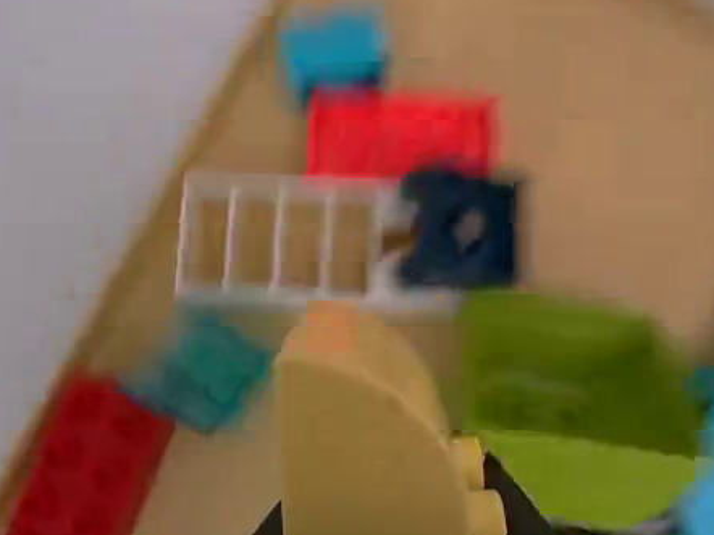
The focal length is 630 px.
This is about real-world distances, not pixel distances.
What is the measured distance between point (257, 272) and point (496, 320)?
78mm

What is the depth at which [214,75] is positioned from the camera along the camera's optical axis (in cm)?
22.2

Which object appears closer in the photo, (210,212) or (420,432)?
(420,432)

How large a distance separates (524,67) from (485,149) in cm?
3.8

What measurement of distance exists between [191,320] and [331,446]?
14.1cm

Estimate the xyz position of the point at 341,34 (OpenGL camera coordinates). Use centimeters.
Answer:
(-0.5, 7.3, -19.9)

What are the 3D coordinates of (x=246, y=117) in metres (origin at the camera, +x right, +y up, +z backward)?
(-0.037, 0.050, -0.216)

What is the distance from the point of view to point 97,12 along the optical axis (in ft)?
0.751

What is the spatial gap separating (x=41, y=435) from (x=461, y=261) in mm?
150

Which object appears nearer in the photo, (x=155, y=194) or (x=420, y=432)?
(x=420, y=432)

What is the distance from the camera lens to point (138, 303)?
0.211 meters

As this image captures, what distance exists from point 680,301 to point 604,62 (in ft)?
0.277

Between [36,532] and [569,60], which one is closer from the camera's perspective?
[36,532]

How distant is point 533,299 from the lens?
7.07 inches

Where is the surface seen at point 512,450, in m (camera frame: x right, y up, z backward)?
(0.036, -0.042, -0.141)

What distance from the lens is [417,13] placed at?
216mm

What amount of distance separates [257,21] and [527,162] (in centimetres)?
10.4

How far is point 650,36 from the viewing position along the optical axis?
0.209 meters

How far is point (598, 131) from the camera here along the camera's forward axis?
207 mm

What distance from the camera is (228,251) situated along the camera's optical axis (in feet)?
0.651

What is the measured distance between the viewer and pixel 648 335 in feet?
0.560

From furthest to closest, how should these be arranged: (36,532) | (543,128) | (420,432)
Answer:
(543,128) → (36,532) → (420,432)

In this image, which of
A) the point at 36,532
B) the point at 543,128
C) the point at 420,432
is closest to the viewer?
the point at 420,432
